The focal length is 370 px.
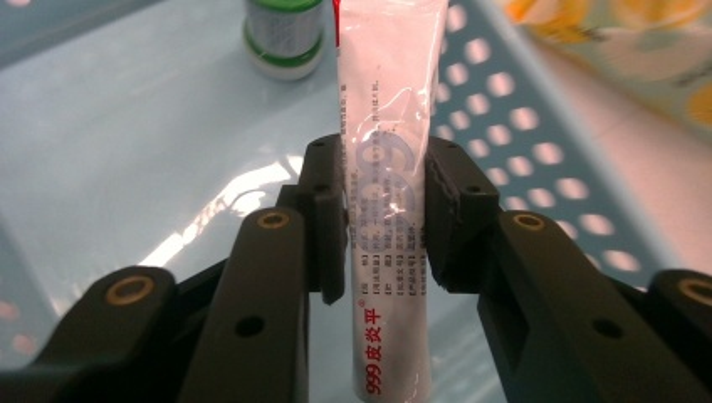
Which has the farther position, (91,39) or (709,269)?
(709,269)

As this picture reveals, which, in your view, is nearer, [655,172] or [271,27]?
[271,27]

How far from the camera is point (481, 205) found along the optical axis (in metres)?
0.08

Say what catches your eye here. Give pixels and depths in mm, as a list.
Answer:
- small green-capped bottle (284, 32): 155 mm
- light blue perforated basket (536, 151): 133 mm

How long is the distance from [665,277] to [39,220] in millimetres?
223

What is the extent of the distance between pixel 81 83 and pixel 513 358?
21.6 cm

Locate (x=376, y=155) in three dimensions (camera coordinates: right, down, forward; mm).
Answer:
(5, -11, 91)

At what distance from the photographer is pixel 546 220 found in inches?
3.09

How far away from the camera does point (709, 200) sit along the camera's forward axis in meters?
0.22

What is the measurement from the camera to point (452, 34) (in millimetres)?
138

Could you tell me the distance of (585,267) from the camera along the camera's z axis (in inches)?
2.54

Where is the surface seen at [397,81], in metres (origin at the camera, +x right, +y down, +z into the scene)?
(0.010, -0.029, 0.089)

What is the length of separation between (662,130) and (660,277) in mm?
212

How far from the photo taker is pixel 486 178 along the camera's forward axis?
0.272 feet

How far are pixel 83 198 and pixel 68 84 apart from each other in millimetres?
58

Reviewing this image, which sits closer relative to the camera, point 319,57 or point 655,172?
point 319,57

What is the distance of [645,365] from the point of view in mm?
47

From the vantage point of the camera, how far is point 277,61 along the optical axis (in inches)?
6.87
